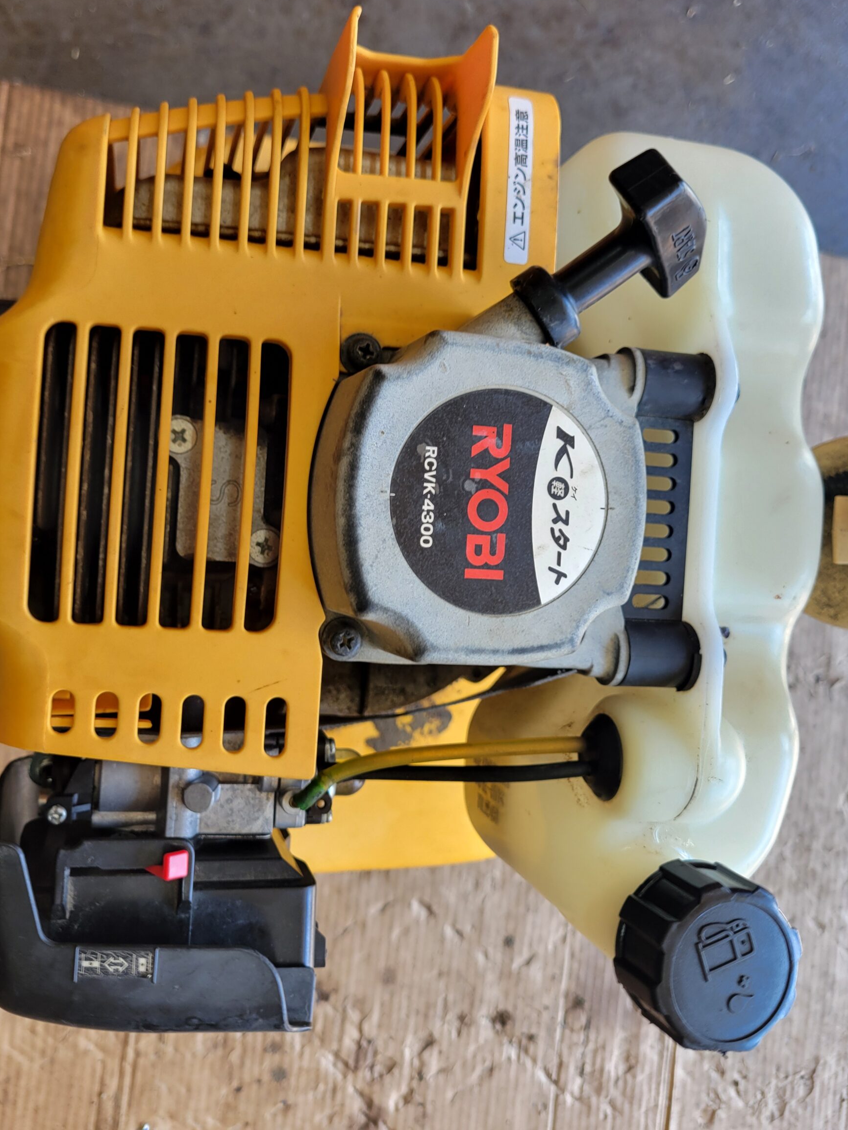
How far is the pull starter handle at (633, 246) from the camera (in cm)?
28.2
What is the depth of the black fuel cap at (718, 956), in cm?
30.3
